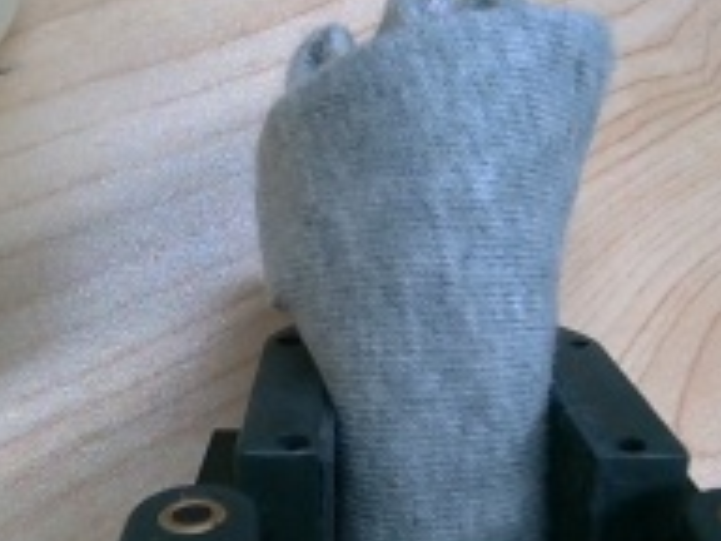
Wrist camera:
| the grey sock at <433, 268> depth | 79 millimeters |
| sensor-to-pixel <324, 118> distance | 81 millimeters |
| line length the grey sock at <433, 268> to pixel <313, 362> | 21 millimeters |
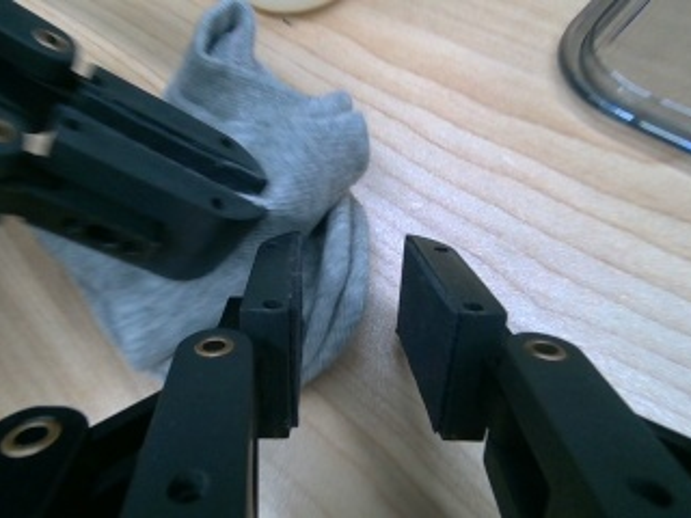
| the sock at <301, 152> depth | 104 millimeters |
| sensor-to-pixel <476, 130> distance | 141 millimeters |
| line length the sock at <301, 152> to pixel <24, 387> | 93 millimeters |
